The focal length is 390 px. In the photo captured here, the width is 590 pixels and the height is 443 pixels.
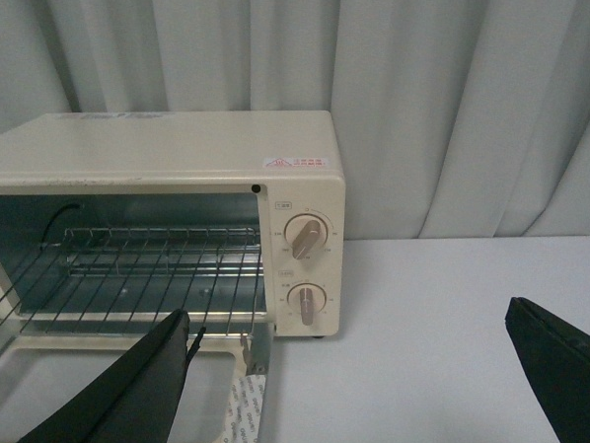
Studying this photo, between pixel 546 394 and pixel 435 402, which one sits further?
pixel 435 402

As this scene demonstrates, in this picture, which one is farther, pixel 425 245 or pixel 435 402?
pixel 425 245

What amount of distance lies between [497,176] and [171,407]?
52.8cm

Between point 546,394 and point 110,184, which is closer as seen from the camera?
point 546,394

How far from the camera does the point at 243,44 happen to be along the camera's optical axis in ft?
1.48

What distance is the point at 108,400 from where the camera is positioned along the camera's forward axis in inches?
2.71

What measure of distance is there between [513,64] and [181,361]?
18.69 inches

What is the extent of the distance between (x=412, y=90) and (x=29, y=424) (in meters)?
0.53

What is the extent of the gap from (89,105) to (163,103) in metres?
0.10

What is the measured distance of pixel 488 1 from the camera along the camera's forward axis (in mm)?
404

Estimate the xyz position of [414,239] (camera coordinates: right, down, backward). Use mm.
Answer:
(185, 27, -602)

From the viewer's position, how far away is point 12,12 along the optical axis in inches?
16.98

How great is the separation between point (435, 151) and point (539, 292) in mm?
225

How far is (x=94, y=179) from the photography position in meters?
0.31

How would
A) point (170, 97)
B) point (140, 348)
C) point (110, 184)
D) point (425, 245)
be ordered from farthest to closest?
point (425, 245) > point (170, 97) > point (110, 184) > point (140, 348)

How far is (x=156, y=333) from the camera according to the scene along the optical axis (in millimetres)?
87

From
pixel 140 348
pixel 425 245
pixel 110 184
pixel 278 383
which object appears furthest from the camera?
pixel 425 245

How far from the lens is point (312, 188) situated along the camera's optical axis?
1.021 feet

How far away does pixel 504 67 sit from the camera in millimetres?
429

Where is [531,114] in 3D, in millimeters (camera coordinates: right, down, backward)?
(280, -126, -458)

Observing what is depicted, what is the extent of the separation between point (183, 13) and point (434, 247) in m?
0.45

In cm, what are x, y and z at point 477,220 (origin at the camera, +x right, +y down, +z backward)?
(26.8, -0.1, -57.2)

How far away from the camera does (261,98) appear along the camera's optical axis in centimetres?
47.4
